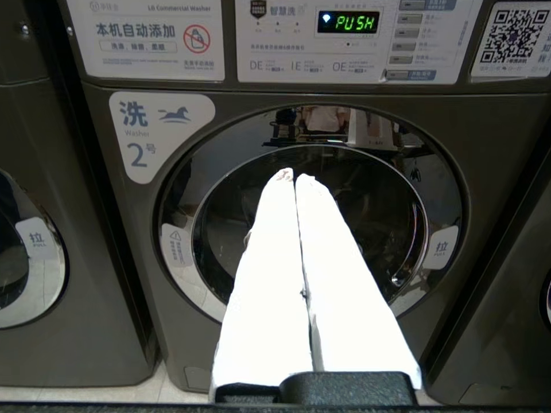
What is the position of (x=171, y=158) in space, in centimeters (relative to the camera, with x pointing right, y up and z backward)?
(-16.0, 7.4, -57.9)

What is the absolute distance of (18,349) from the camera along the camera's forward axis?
3.027 feet

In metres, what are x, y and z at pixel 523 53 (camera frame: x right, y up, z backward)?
(0.313, 0.194, -0.493)

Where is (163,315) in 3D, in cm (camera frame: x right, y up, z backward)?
(-24.9, -24.3, -83.4)

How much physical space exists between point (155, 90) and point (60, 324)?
658mm

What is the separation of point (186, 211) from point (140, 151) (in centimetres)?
13.0

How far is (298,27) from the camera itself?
45.9cm

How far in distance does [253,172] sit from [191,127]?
12.3 centimetres

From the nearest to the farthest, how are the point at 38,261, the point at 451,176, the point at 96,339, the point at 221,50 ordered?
the point at 221,50, the point at 451,176, the point at 38,261, the point at 96,339

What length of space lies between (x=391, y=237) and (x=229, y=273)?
31.8 centimetres

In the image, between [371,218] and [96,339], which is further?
[96,339]

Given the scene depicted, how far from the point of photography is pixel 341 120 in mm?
547

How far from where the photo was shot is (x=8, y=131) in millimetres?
561

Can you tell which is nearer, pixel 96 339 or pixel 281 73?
pixel 281 73

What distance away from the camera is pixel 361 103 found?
1.714ft

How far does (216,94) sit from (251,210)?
0.711ft

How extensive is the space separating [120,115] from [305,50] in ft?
0.89

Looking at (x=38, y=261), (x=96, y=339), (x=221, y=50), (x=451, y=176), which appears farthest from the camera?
(x=96, y=339)

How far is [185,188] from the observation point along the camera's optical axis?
24.48 inches

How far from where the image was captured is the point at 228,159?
589mm

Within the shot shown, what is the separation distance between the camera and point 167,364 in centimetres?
97.9

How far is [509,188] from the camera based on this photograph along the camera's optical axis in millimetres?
642

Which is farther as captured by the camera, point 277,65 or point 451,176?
point 451,176
